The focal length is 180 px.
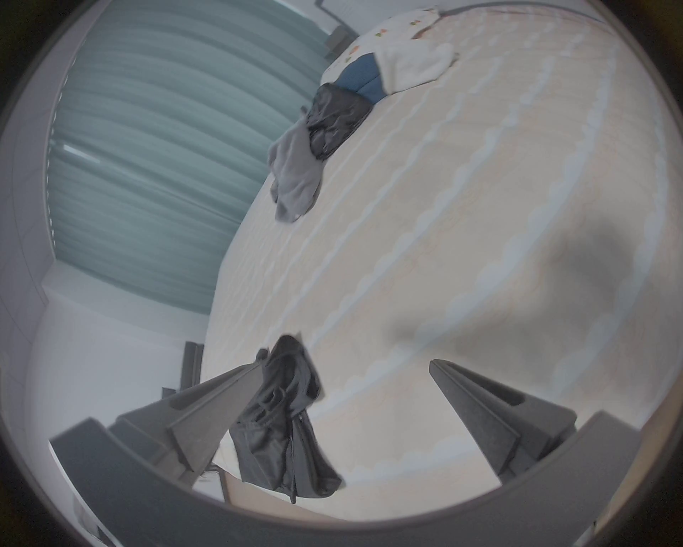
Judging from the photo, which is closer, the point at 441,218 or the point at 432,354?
the point at 432,354

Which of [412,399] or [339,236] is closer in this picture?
[412,399]

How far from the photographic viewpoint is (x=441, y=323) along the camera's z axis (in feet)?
0.390

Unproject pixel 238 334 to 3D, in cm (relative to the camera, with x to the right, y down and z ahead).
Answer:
(-28.0, 16.6, 45.2)

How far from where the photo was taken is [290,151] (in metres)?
0.324

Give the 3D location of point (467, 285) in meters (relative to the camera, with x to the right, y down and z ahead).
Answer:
(0.088, 0.008, 0.113)

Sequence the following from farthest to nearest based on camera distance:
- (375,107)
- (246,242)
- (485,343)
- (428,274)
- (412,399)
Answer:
(246,242)
(375,107)
(428,274)
(412,399)
(485,343)

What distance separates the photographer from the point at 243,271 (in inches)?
24.78

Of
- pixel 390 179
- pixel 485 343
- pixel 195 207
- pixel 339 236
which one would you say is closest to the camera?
pixel 485 343

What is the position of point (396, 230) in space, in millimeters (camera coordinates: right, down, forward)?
(55, -43, 175)

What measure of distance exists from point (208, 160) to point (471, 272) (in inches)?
68.72

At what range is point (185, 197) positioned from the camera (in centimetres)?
121.8

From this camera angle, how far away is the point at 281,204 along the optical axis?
40.9 cm

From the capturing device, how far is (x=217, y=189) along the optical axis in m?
1.292

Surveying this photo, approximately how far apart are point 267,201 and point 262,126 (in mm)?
907

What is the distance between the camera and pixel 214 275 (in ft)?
6.225

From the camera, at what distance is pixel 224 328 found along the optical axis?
61.6 centimetres

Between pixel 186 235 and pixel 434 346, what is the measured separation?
2.103m

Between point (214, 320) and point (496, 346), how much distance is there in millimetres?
1132

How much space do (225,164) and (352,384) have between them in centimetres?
169.0

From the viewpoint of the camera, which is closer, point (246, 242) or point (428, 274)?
point (428, 274)

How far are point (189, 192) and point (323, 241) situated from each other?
169.7 centimetres

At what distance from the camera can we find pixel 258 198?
1.029 meters
